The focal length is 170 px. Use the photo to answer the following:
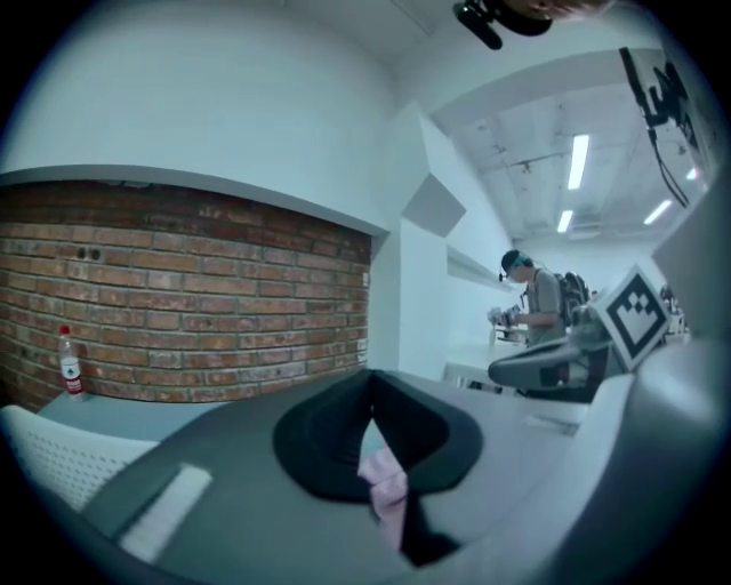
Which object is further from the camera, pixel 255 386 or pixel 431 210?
pixel 431 210

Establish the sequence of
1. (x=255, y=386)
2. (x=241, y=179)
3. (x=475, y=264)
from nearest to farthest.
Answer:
(x=241, y=179) < (x=255, y=386) < (x=475, y=264)

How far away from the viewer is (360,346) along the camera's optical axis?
77.8 cm

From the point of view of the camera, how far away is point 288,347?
57.2cm

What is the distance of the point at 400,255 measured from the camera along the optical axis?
0.69 metres

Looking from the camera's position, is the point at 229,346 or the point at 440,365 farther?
the point at 440,365

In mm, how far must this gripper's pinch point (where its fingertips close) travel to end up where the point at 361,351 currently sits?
716

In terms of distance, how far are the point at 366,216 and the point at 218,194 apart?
538 millimetres

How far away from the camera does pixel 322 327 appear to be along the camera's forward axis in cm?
66.5

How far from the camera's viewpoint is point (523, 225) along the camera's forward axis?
3554 mm

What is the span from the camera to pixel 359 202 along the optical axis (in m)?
0.63

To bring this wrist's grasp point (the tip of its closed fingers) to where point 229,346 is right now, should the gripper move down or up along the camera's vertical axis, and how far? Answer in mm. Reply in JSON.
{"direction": "down", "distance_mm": 138}

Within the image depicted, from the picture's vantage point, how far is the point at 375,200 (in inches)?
27.06

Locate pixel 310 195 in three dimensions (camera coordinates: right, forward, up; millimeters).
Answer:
(-184, 503, 294)

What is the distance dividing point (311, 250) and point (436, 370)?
0.86 meters

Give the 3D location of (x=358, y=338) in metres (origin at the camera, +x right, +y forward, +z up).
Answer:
(-0.042, 0.773, -0.239)

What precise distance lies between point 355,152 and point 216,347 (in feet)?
2.95

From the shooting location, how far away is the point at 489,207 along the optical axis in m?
2.24

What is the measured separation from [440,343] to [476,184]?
2271 millimetres

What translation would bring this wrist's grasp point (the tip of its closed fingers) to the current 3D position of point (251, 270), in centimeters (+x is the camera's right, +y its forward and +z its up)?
(-39.0, 39.7, 10.9)

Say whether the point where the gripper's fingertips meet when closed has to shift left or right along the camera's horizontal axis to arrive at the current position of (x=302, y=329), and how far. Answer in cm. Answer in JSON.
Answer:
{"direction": "left", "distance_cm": 25.1}

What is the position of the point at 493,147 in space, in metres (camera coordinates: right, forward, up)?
(1.649, 1.568, 1.813)

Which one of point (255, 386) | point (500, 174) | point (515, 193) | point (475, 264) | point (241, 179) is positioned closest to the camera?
point (241, 179)

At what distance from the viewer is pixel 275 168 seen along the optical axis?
1.401 ft

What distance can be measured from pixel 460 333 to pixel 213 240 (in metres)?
1.84

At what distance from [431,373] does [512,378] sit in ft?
2.53

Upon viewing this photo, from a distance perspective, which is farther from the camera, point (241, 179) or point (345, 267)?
point (345, 267)
